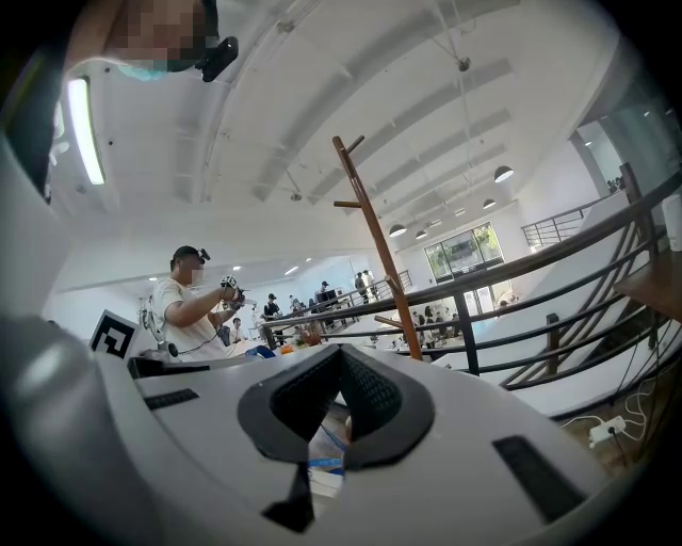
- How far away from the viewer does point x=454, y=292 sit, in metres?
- approx. 0.78 m
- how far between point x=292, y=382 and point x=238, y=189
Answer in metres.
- approx. 3.72 m
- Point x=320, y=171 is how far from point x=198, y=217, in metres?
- approx. 2.78 m
